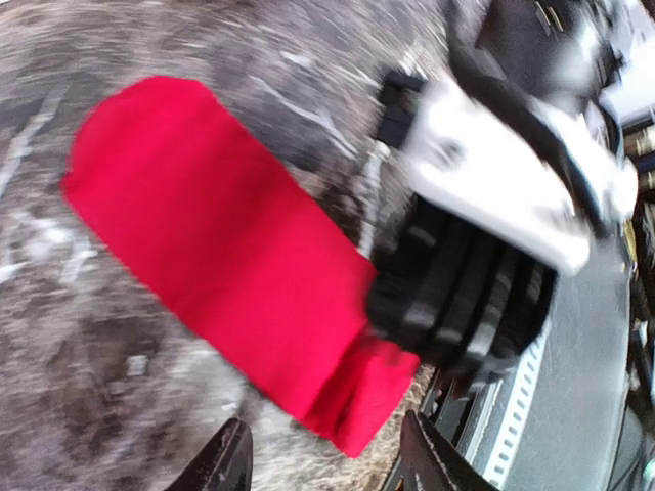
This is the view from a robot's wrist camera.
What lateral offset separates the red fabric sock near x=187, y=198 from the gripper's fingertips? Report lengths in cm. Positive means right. -5.6
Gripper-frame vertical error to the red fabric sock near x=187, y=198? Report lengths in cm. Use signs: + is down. -4.7
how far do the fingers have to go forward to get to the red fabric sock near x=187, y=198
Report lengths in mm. 71
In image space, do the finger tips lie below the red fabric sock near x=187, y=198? yes
